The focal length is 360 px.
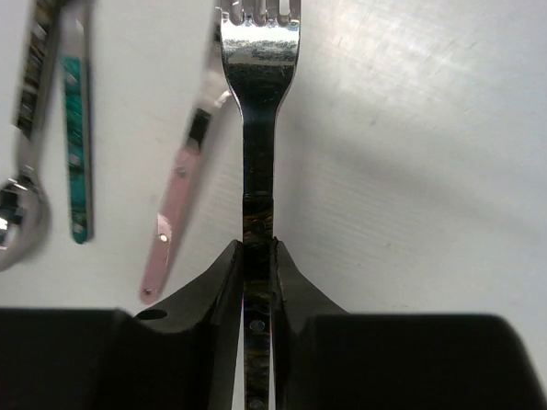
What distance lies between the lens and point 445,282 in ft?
0.686

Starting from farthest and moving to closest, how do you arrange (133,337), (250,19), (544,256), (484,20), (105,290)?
1. (105,290)
2. (544,256)
3. (484,20)
4. (250,19)
5. (133,337)

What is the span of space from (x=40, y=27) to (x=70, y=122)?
0.169ft

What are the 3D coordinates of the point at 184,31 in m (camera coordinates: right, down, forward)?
(-0.048, -0.094, 0.195)

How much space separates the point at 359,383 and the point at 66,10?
23.9 cm

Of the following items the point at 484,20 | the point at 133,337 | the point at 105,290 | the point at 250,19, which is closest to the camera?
the point at 133,337

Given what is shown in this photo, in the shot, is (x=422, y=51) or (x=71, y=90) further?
(x=71, y=90)

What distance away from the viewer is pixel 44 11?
192 mm

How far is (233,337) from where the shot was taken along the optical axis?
0.103m

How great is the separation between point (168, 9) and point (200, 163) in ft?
0.276

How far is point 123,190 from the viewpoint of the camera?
0.746 ft

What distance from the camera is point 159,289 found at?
0.794ft

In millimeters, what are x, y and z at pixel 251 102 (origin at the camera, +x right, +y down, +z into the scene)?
(-7, -33, 118)

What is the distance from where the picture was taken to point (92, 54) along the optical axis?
20.6 centimetres

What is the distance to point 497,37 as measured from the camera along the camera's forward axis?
0.172 metres

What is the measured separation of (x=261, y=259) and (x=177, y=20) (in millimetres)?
142

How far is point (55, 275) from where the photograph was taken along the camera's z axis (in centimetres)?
25.5

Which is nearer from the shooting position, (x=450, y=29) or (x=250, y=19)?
(x=250, y=19)

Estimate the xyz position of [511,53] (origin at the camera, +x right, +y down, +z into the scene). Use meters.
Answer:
(0.115, -0.073, 0.173)

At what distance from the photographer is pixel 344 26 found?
0.182 metres

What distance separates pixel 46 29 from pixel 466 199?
0.247m

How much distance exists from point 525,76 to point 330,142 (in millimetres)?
99

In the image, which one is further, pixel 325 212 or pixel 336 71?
pixel 325 212
